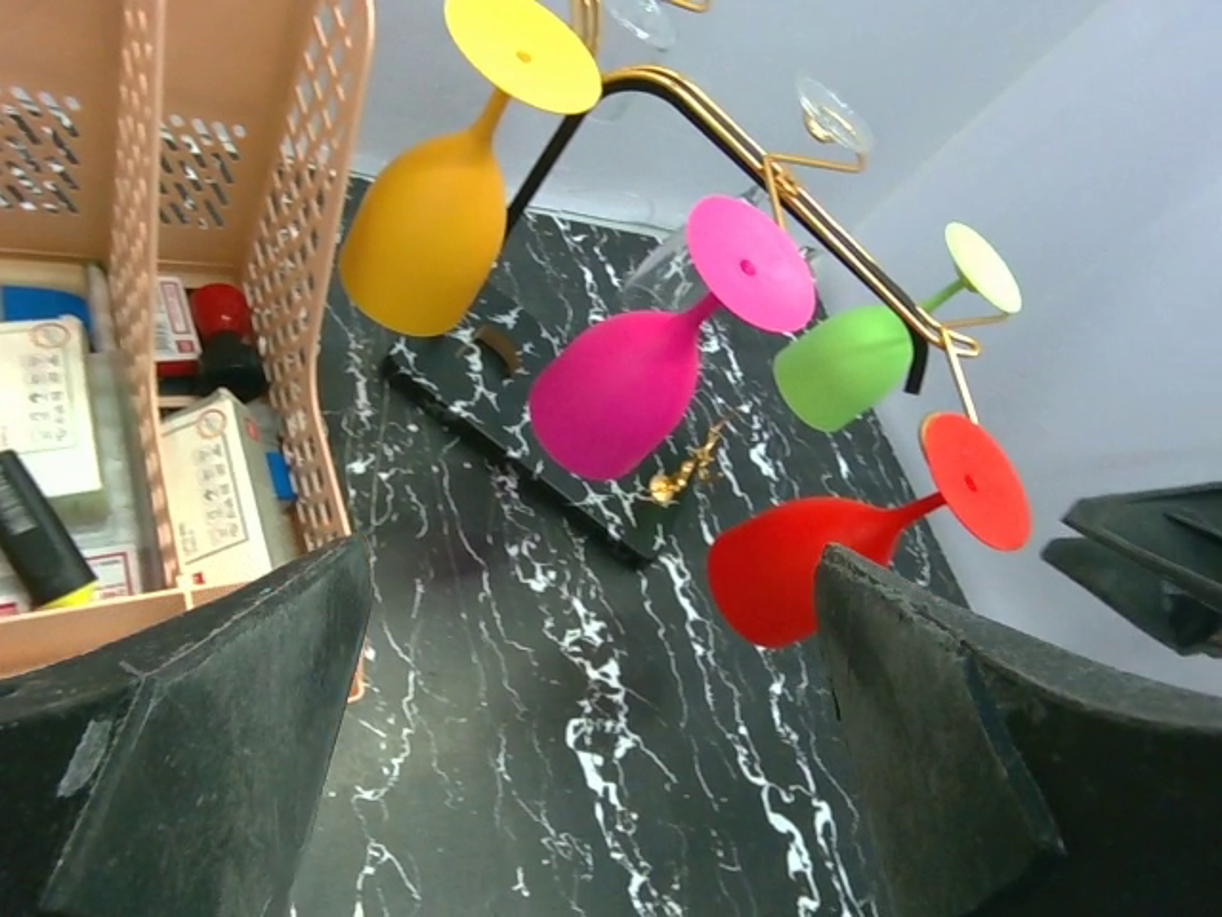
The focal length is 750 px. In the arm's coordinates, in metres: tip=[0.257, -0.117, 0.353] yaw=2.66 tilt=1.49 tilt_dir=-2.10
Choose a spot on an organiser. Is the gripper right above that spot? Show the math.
Organiser: pixel (180, 132)
Spot straight below the gripper: (251, 814)
Offset right in the image ≈ -0.146 m
Offset up in the image ≈ 0.319 m
Image right, in the arm's axes = (cos(yaw), sin(yaw)) = (cos(2.66), sin(2.66)) = (-0.886, 0.463)
Image up, in the arm's axes = (-sin(yaw), cos(yaw)) = (-0.463, -0.886)
Move = offset right × image right + offset up × image up = -0.146 × (-0.886, 0.463) + 0.319 × (-0.463, -0.886) = (-0.018, -0.350) m
New position = tip + move = (0.257, -0.117) + (-0.018, -0.350) = (0.239, -0.467) m
Length of the move = √((-0.018)² + (-0.350)²) = 0.350 m
Lined up (within 0.02 m)? 0.350 ≥ 0.02, so no
